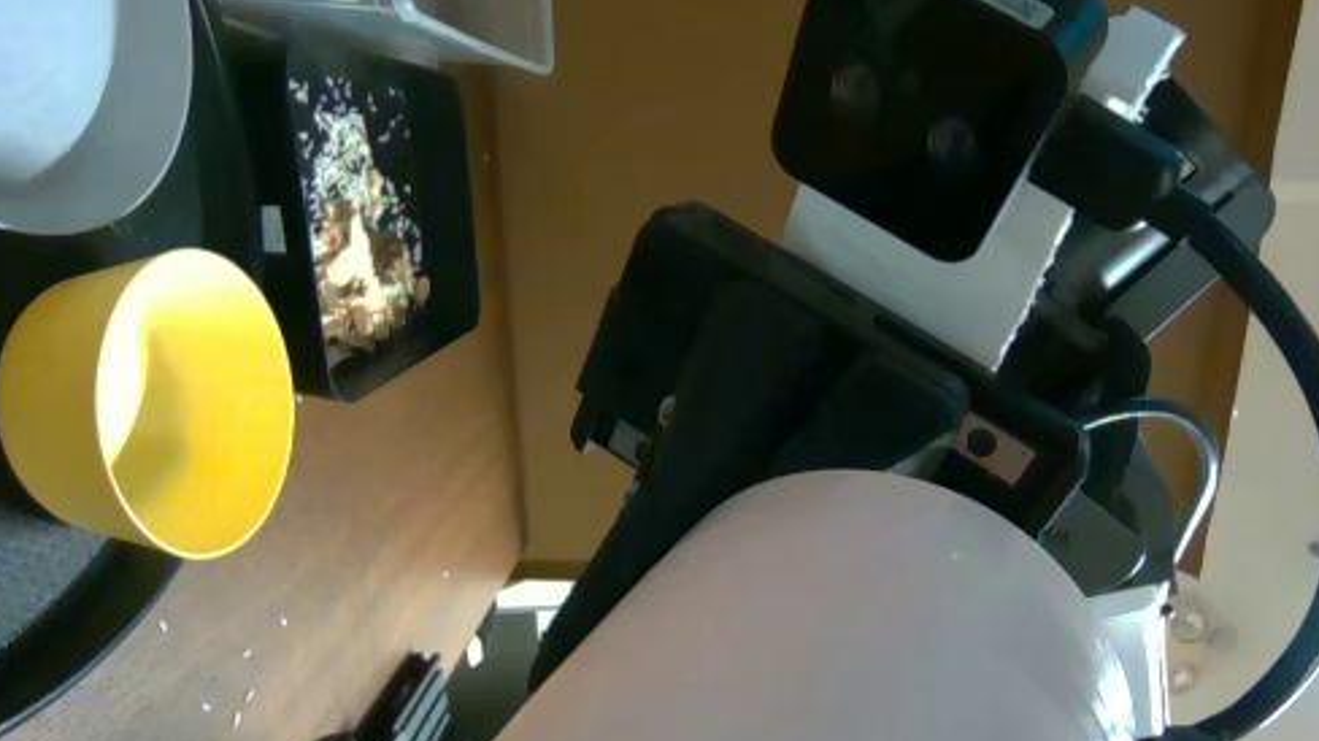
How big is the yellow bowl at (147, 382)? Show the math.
Real size ≈ 10.8 cm
Edge pixels: (109, 268), (186, 558)
Size in pixels = √((186 - 109)² + (558 - 268)²) = 300 px
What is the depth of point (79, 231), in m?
0.310
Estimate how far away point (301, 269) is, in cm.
44.0
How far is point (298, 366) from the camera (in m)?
0.456
